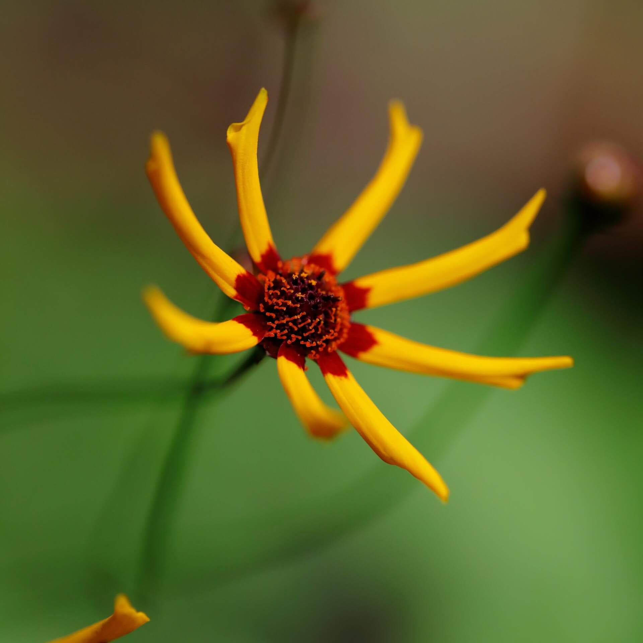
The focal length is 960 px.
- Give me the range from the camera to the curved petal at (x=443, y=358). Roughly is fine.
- 7 centimeters.
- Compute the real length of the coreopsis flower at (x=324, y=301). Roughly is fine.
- 3 centimeters.
